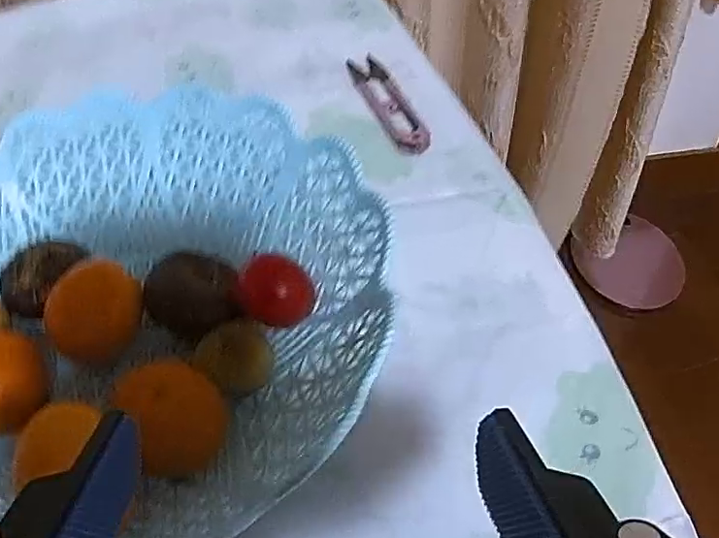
how far between the red fruit @ (276,287) and the light blue lattice basket @ (154,157)
Use inches. 3.9 inches
Out of the red fruit @ (276,287) and the light blue lattice basket @ (154,157), which one is the farther away? The light blue lattice basket
Determine the physical width of the red fruit @ (276,287). Use inches. 1.2 inches
